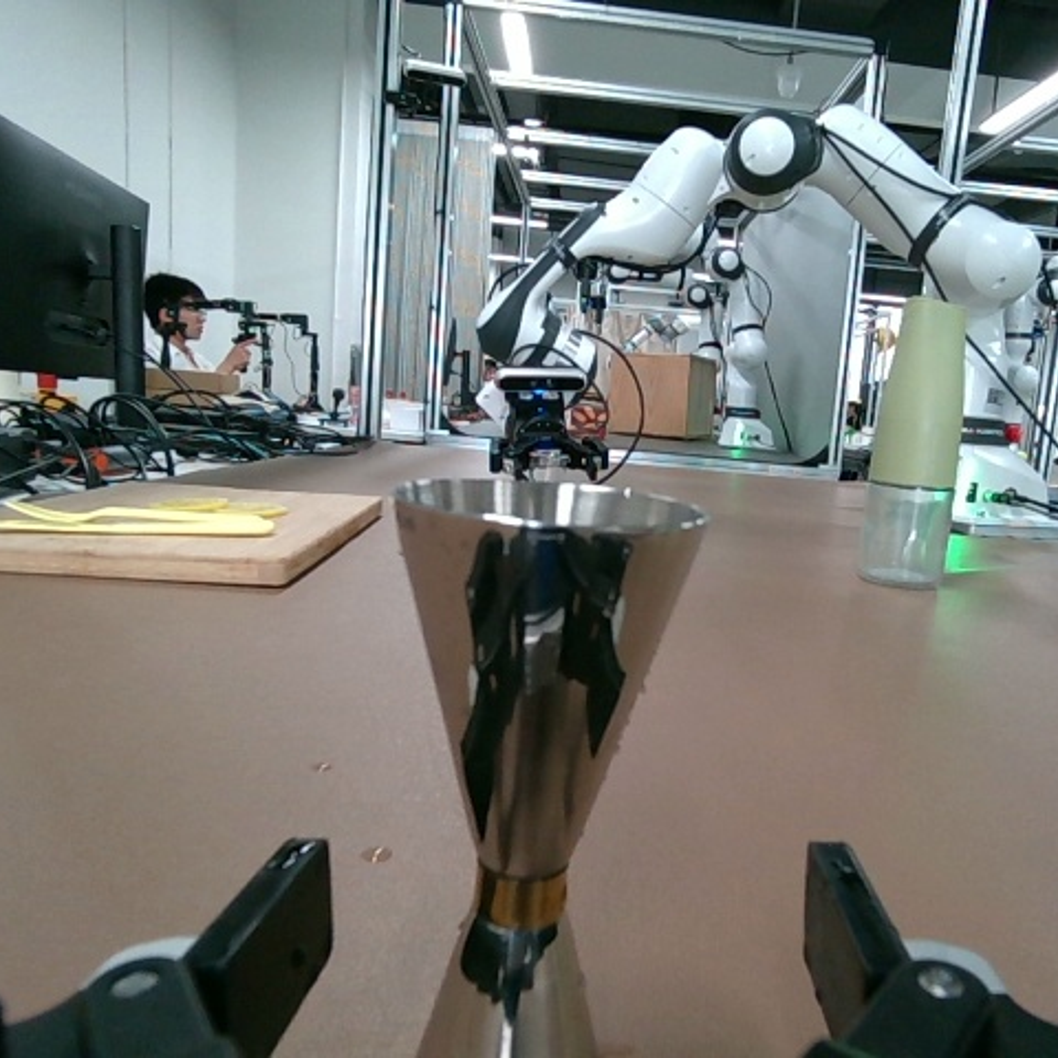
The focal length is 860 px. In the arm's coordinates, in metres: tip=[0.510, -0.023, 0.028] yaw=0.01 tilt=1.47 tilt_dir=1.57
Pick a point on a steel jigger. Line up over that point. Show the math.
Steel jigger: at (545, 662)
Going straight down, the gripper lands at: (560, 1048)
Error right in the picture ~ -0.003 m
Error up in the picture ~ -0.047 m (measured parallel to the ground, though from here the point appears above the landing spot)
Picture right, in the arm's axes = (cos(yaw), sin(yaw)) = (cos(0.01), sin(0.01)) = (1.000, 0.010)
Picture up, in the arm's axes = (-sin(yaw), cos(yaw)) = (-0.010, 1.000)
Move = error right * picture right + error up * picture up = -0.003 * (1.000, 0.010) + (-0.047) * (-0.010, 1.000) = (-0.003, -0.047) m
Goal = tip + move = (0.510, -0.023) + (-0.003, -0.047) = (0.507, -0.070) m
Distance to move = sqrt((-0.003)**2 + (-0.047)**2) = 0.047 m
Lined up before moving (within 0.02 m)? 0.047 >= 0.02, so no
